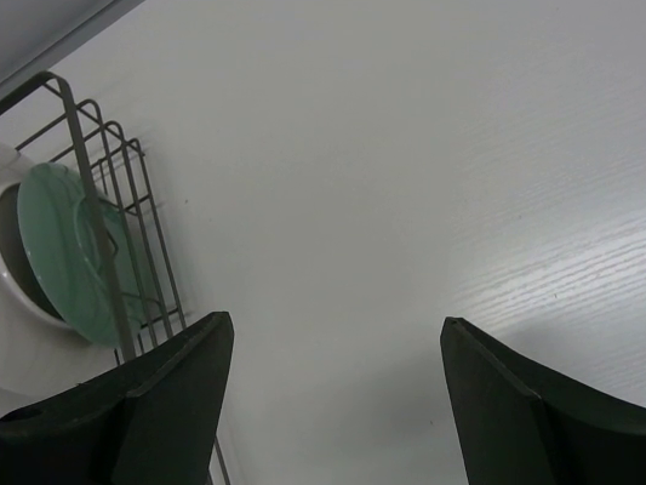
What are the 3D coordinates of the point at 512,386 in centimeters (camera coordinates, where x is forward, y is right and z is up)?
(8.7, 3.6, -2.7)

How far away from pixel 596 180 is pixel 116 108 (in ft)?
1.471

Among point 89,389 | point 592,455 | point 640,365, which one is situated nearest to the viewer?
point 592,455

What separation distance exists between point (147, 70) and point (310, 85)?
0.625 ft

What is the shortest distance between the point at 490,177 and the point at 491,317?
0.324ft

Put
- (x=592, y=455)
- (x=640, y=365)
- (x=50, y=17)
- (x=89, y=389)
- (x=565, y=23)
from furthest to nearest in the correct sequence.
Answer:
1. (x=50, y=17)
2. (x=565, y=23)
3. (x=640, y=365)
4. (x=89, y=389)
5. (x=592, y=455)

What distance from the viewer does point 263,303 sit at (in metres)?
0.395

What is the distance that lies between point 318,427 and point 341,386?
37mm

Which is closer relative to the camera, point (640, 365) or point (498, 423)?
point (498, 423)

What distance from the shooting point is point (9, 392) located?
0.307 metres

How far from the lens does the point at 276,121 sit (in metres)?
0.418

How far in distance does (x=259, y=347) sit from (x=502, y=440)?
1.033 feet

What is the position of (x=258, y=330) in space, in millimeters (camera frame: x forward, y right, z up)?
(394, -53, -73)

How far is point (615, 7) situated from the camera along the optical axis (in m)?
0.320

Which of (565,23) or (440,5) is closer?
(565,23)

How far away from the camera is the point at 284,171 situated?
40.7cm

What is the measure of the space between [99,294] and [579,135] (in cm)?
35.4

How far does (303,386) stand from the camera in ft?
1.212

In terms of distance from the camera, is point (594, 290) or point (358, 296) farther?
point (358, 296)

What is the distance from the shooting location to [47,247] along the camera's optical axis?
1.062 ft

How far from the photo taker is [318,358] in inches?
14.50

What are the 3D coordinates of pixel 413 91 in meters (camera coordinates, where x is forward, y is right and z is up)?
(0.371, 0.071, 0.117)

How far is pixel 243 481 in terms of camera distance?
1.238 ft
